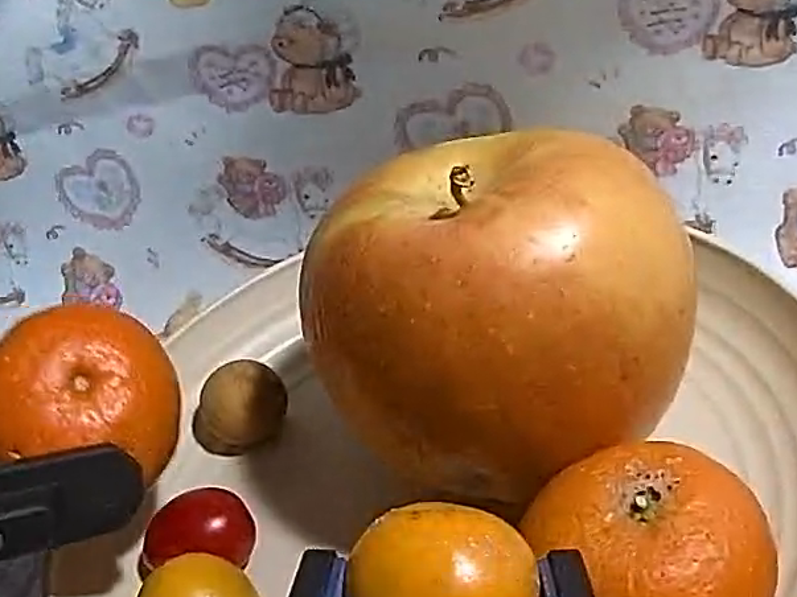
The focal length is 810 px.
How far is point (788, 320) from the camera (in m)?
0.192
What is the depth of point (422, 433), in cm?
15.8
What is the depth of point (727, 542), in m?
0.129
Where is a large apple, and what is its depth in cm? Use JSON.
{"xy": [496, 292], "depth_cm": 14.1}
